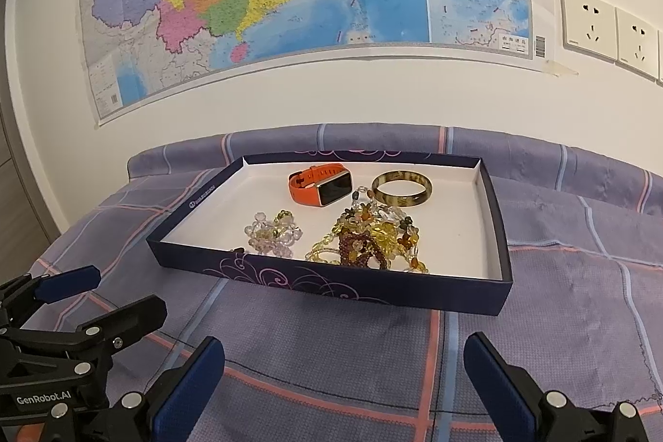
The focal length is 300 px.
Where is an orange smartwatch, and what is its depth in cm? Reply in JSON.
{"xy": [317, 186], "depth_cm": 27.2}
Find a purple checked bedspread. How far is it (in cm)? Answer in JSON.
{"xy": [345, 428], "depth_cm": 12.9}
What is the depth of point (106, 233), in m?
0.313
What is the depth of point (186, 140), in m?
0.469
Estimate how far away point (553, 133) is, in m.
0.294
